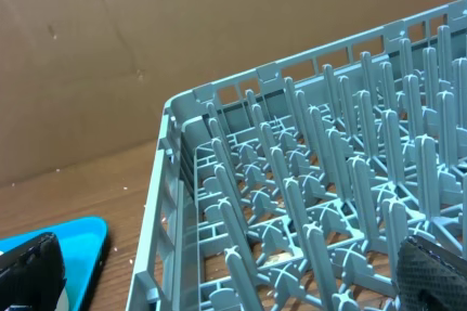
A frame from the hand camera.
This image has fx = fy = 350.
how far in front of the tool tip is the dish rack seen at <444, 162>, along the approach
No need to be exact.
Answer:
22 cm
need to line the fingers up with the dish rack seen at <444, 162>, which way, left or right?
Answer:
right
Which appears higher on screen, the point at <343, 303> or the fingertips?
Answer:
the fingertips
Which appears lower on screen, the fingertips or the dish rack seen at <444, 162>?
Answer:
the fingertips
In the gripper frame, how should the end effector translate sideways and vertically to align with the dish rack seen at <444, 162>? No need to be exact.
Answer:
21 cm right; 10 cm down
